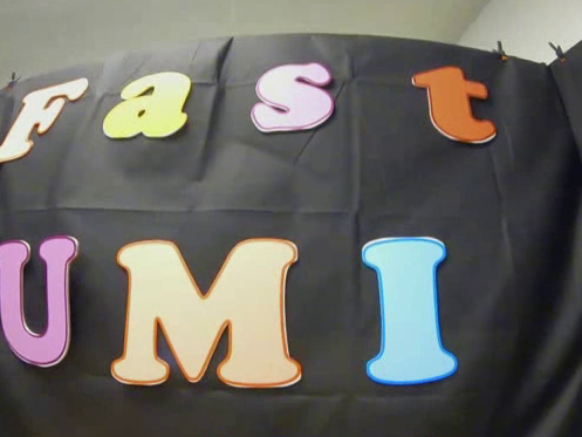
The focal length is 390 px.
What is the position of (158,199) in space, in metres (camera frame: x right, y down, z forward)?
(-0.281, -0.053, 0.768)

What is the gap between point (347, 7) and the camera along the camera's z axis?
182.0cm

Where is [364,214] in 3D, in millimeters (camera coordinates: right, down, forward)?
(147, -10, 743)

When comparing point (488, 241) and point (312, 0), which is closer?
point (488, 241)

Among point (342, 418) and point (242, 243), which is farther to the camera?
point (242, 243)

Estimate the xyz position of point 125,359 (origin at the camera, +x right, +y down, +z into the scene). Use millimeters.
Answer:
(-329, 290, 629)

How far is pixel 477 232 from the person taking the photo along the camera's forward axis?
0.691m

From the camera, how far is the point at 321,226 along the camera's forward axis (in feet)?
2.418

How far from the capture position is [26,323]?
2.154 ft

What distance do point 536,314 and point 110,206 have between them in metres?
0.932

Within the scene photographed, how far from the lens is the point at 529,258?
2.128ft

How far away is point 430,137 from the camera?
79.4 centimetres

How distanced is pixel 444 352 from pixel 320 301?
0.260m

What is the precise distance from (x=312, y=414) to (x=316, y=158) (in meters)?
0.582

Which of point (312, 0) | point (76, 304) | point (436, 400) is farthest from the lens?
point (312, 0)

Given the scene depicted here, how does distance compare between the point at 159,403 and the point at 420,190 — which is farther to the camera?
the point at 420,190

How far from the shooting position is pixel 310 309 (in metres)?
0.672

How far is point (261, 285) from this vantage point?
2.263 feet

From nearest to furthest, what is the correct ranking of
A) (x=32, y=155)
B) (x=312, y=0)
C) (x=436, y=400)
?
(x=436, y=400) → (x=32, y=155) → (x=312, y=0)

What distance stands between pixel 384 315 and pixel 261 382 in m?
0.269

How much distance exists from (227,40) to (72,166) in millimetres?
575

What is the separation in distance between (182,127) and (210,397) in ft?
2.202

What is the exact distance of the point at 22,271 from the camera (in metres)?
0.700
